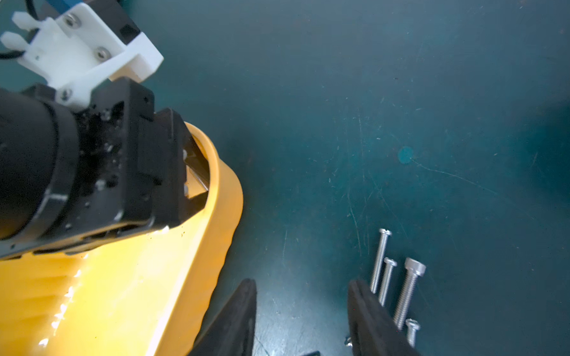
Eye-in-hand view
lens-to-surface at (323, 342) distance: 16cm
more distant: the surface at (122, 95) or the surface at (543, 92): the surface at (543, 92)
the surface at (113, 190) vs the surface at (418, 180) nearer: the surface at (113, 190)
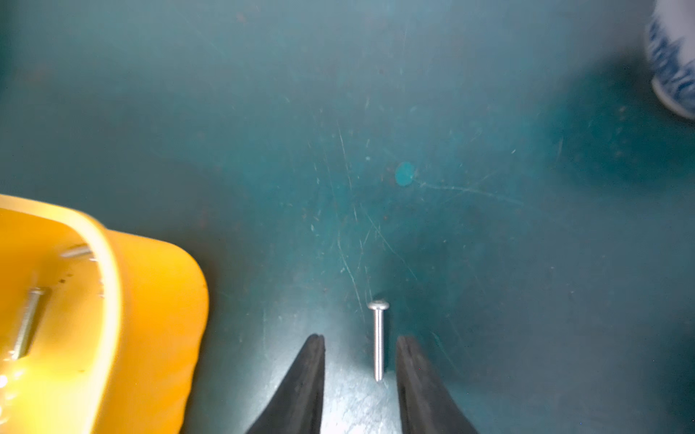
lens-to-lone screw at (378, 339) distance: 14cm
more distant: the surface at (267, 65) or the green worktop at (413, 113): the surface at (267, 65)
the surface at (551, 244) vs the surface at (101, 396) nearer: the surface at (101, 396)
